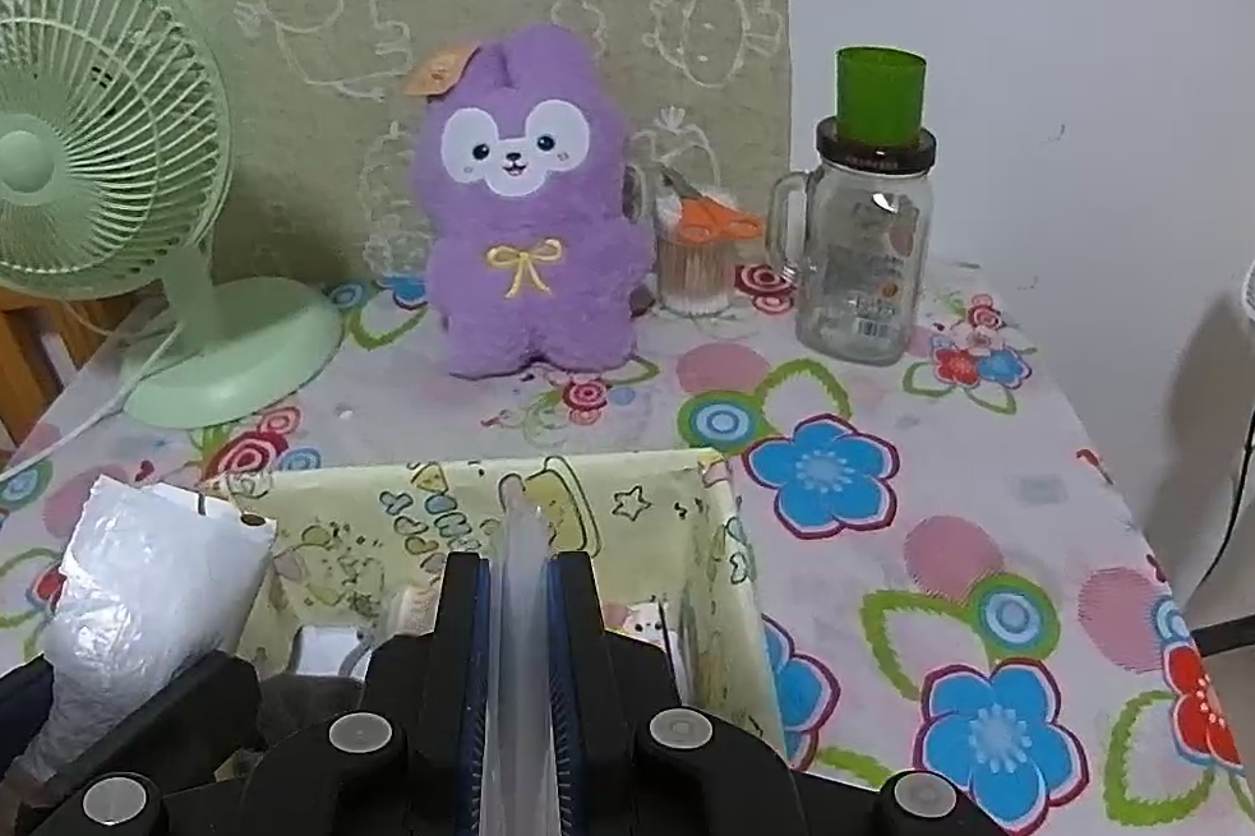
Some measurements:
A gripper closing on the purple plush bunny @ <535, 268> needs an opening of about 0.118 meters.
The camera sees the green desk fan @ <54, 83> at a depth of 0.316 meters.
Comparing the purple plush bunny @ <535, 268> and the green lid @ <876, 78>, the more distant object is the purple plush bunny.
